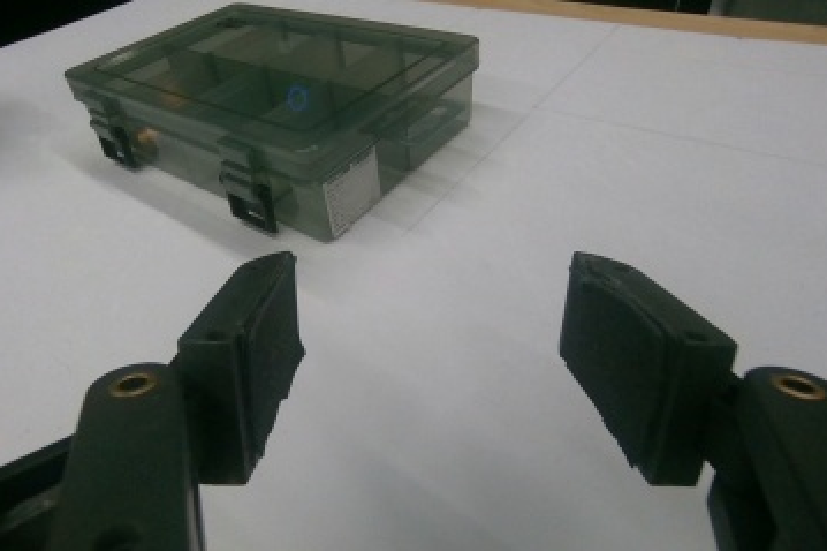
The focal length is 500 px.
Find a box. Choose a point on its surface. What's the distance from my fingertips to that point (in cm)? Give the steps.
Where the fingertips would meet: at (430, 305), depth ≈ 11.2 cm
Box: at (365, 107), depth ≈ 21.5 cm
Forward = object depth - fingertip depth = 21.5 - 11.2 = 10.3 cm
Right of the fingertips ≈ -2.0 cm
Down from the fingertips ≈ -7.9 cm
Total distance = √(forward² + right² + down²) = √(10.3² + (-2.0)² + (-7.9)²) = 13.1 cm
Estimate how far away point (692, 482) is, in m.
0.08
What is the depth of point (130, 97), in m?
0.25
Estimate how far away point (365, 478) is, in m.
0.15
